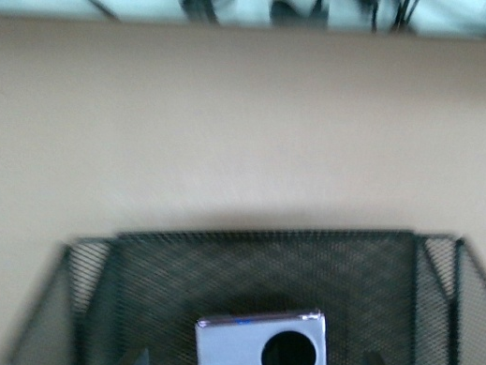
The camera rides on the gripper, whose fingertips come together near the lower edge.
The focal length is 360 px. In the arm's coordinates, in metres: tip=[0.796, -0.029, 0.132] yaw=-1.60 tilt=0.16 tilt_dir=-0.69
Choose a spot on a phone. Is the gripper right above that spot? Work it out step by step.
Phone: pixel (262, 361)
Going straight down, the gripper lands at: (255, 330)
Gap right in the image ≈ 0.005 m
Gap up in the image ≈ -0.019 m
Image right, in the arm's axes = (cos(yaw), sin(yaw)) = (cos(-1.60), sin(-1.60)) = (-0.029, -1.000)
Image up, in the arm's axes = (-sin(yaw), cos(yaw)) = (1.000, -0.029)
Move = gap right × image right + gap up × image up = 0.005 × (-0.029, -1.000) + (-0.019) × (1.000, -0.029) = (-0.019, -0.004) m
Target = tip + move = (0.796, -0.029) + (-0.019, -0.004) = (0.777, -0.033) m
Length of the move = √((-0.019)² + (-0.004)²) = 0.019 m
Lined up (within 0.02 m)? 0.019 < 0.02, so yes
